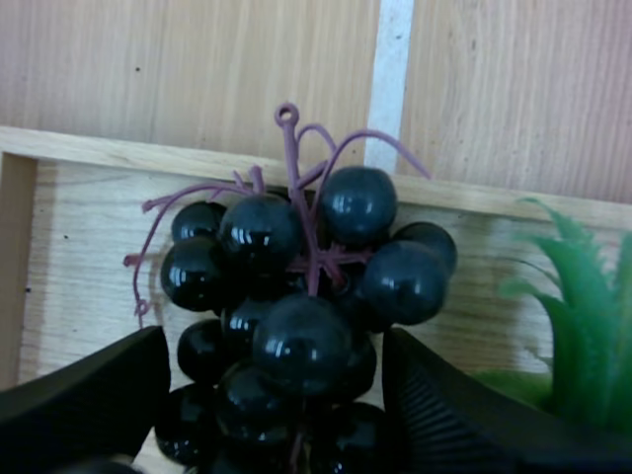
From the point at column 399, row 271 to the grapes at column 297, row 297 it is twenty-five millimetres.
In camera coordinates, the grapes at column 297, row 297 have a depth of eighty-four millimetres.
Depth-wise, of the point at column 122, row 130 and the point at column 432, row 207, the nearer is the point at column 432, row 207.
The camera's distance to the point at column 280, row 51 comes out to one hundred forty-one millimetres.
